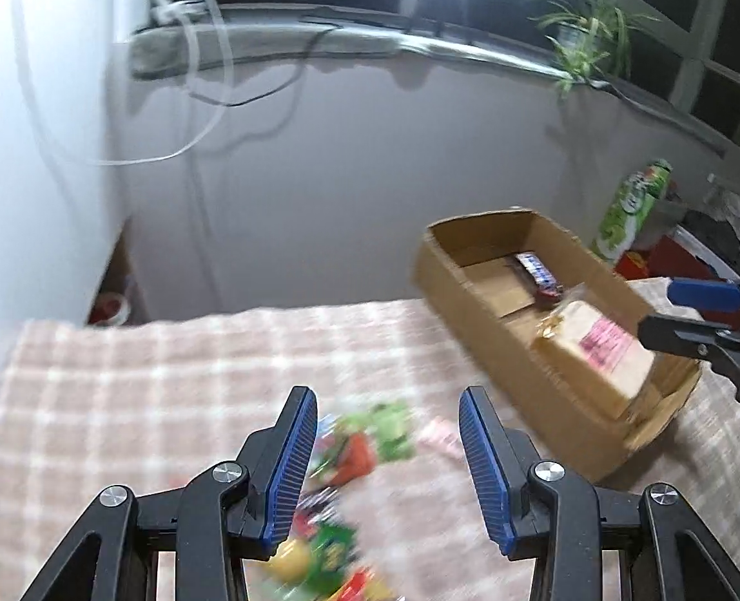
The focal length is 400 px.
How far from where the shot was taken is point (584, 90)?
620 mm

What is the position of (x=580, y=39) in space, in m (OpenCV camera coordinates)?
(0.366, -0.462, 0.515)

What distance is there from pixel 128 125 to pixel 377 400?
0.566 m

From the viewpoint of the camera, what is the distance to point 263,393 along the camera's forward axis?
0.265 meters

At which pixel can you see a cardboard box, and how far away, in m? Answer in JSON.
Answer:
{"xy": [538, 382], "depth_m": 0.245}

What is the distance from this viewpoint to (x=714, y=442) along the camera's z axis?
26.0 cm

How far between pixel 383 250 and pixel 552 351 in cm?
53.1

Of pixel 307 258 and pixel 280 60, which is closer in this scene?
pixel 280 60

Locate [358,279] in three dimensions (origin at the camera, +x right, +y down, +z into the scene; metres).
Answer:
(-0.025, -0.043, 0.830)

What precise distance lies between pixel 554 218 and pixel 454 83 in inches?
16.80

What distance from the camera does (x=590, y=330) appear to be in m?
0.294

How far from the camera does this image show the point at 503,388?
0.290 metres

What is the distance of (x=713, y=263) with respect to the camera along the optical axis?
71.2 centimetres

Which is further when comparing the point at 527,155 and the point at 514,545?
the point at 527,155

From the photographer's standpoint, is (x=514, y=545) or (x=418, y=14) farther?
(x=418, y=14)

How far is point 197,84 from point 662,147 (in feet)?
3.388

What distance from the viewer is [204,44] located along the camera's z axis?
0.445m

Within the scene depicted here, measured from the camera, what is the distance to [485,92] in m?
0.600
